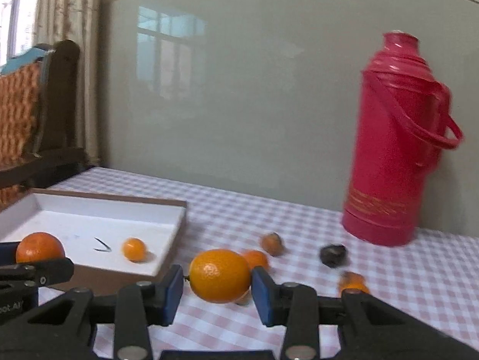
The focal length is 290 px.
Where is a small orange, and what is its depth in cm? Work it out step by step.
Location: (133, 249)
Endpoints: (134, 238), (134, 262)
Span in pixels = 262 - 238 = 24 px
Real span ≈ 3.2 cm
Depth = focal length * real span / span in pixels = 290 * 3.2 / 24 = 38.7 cm
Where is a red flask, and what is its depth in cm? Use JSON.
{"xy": [404, 114], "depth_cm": 31.4}
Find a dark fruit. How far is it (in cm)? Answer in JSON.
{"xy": [332, 255], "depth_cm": 36.5}
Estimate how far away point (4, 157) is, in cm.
70.0
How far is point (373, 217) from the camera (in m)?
0.430
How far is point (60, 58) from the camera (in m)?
0.640
